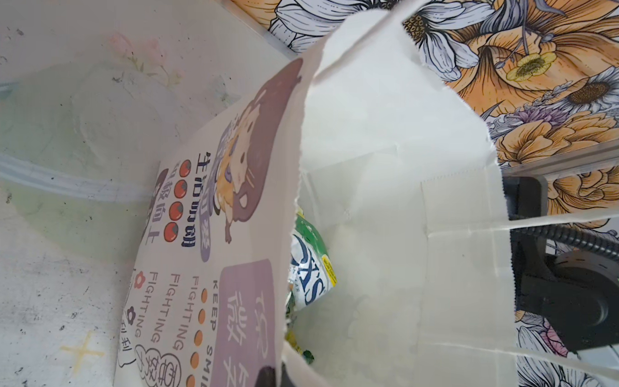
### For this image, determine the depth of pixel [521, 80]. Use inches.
23.6

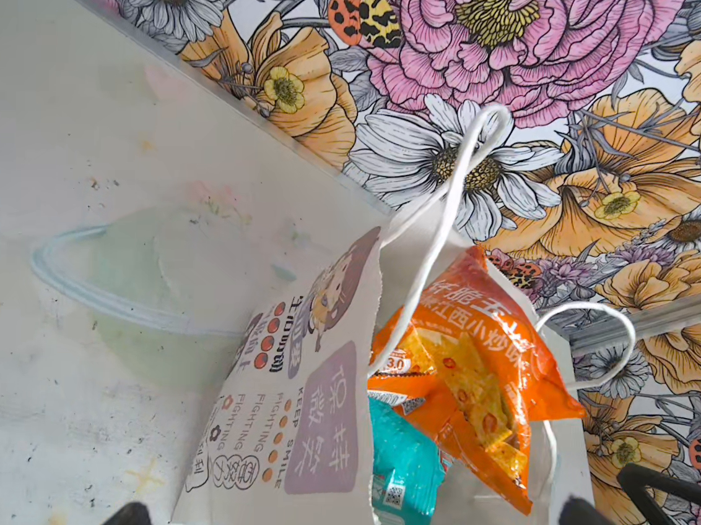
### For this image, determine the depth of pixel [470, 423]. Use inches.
8.5

